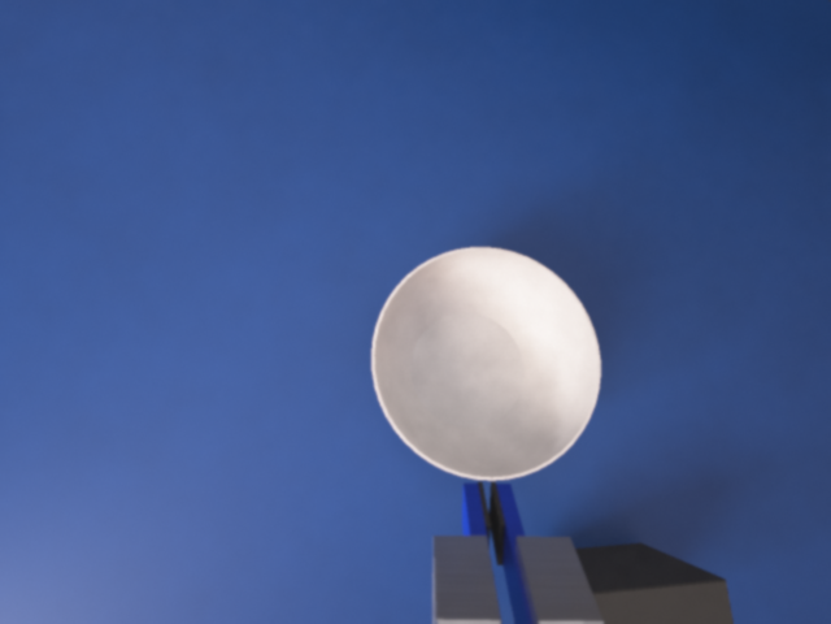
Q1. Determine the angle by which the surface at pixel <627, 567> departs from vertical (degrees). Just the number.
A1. 0

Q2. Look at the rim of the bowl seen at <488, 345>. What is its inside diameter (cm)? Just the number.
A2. 12.4

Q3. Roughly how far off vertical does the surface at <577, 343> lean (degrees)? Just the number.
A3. 12

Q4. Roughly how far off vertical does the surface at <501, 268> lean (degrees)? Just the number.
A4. 14

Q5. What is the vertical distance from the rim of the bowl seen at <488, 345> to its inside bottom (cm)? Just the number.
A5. 5.5

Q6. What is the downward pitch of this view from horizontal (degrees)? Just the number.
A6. 76

